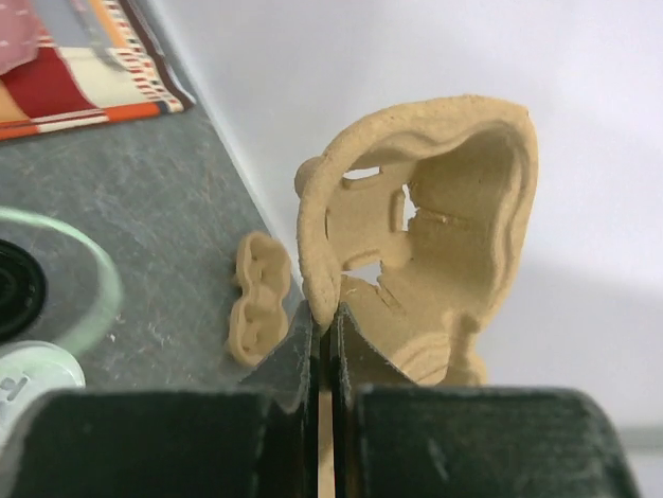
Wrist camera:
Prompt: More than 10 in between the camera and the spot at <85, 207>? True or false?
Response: true

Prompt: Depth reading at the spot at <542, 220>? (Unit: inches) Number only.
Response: 24.3

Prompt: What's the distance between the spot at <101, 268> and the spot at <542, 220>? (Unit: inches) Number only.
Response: 24.3

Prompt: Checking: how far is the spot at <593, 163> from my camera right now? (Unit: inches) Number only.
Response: 22.1

